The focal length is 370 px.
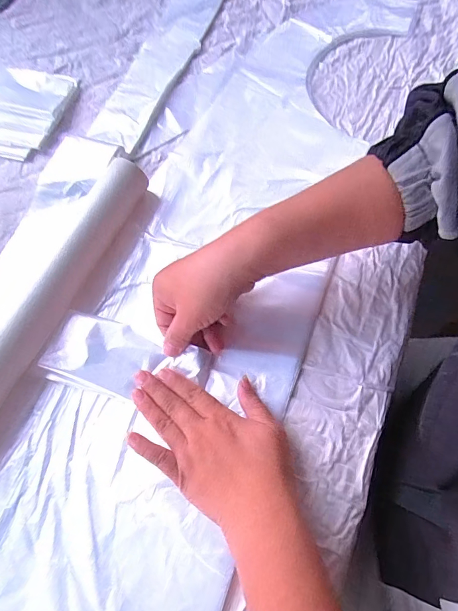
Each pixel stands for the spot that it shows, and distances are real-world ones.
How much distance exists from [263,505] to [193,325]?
0.139 meters

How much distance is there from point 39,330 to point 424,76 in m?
0.506

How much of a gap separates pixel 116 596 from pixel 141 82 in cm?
51.9

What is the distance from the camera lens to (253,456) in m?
0.259

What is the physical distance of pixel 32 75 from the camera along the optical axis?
47.8cm

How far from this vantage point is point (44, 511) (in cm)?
28.9

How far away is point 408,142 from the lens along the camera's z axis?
0.840 feet

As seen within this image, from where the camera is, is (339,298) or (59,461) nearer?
(59,461)

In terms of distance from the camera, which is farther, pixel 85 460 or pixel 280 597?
pixel 85 460

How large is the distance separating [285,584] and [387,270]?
10.76 inches

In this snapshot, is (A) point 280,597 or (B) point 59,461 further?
(B) point 59,461

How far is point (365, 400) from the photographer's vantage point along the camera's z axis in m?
0.307

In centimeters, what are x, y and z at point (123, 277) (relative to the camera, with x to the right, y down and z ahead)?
(-9.9, -2.5, 36.8)

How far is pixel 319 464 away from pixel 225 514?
86mm

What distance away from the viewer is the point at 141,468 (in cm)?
29.5

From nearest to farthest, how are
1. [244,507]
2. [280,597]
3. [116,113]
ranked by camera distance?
[280,597] < [244,507] < [116,113]

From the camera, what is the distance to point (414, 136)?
0.829ft

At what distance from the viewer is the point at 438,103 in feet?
0.788

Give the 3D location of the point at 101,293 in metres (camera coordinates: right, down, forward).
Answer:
(-0.119, -0.010, 0.362)

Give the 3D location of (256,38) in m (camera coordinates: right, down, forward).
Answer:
(0.036, -0.333, 0.491)

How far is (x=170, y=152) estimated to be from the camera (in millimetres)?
430

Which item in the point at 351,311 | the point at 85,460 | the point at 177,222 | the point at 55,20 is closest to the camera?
the point at 85,460

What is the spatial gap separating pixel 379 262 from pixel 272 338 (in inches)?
5.17
